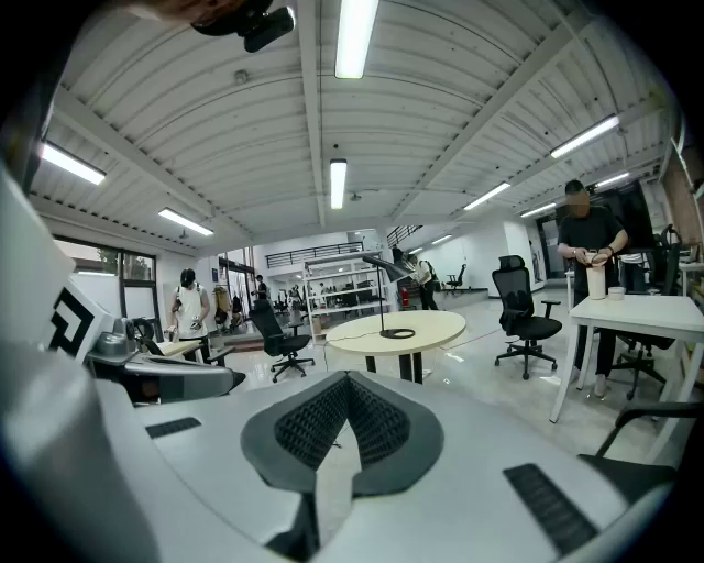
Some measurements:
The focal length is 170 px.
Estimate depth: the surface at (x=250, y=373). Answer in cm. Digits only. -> 234.0
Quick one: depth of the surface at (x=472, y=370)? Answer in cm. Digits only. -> 150.0
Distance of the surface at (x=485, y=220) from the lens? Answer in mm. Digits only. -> 4023
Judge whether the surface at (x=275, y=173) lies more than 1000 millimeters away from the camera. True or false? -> True.
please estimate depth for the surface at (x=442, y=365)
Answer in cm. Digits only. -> 175.9
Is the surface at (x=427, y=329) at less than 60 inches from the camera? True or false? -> True.
